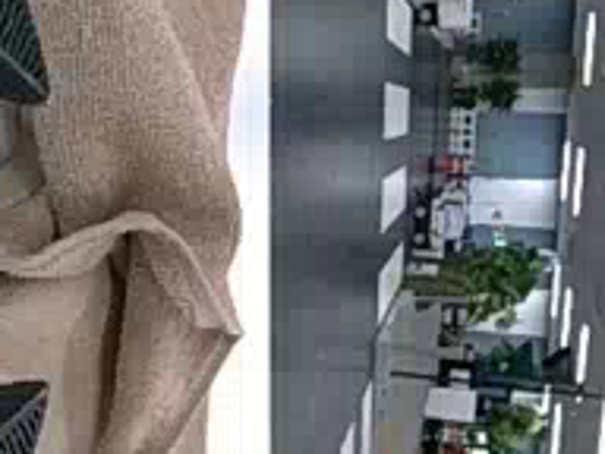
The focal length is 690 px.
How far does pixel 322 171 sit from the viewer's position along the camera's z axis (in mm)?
4307

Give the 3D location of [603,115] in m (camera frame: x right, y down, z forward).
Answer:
(4.097, -1.522, 9.304)

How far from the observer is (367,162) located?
5.77 meters

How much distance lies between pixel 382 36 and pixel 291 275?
3308 mm

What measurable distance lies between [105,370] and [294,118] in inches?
132.94

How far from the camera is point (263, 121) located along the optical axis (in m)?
0.53

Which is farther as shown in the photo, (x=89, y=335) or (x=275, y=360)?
(x=275, y=360)

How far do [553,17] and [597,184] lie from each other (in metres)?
2.69

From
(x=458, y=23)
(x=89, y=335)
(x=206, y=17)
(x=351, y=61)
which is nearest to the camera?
(x=89, y=335)

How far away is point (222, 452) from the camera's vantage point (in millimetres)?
486

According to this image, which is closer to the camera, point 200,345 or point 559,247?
point 200,345

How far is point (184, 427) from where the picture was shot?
0.32m

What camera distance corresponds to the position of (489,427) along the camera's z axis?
11.71 metres

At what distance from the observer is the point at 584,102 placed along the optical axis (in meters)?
9.51

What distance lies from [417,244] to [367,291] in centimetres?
373.7

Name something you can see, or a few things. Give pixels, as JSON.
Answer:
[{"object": "rumpled towel", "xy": [140, 70]}]

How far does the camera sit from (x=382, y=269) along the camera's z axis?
703.5 centimetres

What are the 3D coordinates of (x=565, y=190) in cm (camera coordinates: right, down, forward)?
(374.8, -51.4, 972.9)
